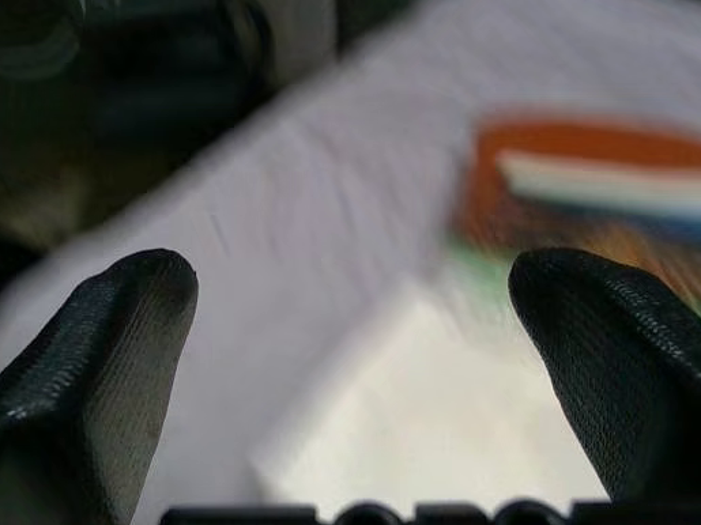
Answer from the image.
### Any idea how far pixel (462, 435) is from pixel (313, 59)? Use millimetres. Number only.
654

### distance pixel (670, 206) and pixel (241, 392)
Use millimetres. Number only.
283

### Checking: how far is pixel (664, 310) from my camera right now? Use millimetres. Number only.
74

### Pixel (670, 206) or pixel (80, 476): which one is farther away from the camera?
pixel (670, 206)

### Tell me the distance between pixel (80, 476) and pixel (528, 231). Use millimetres. Number only.
296

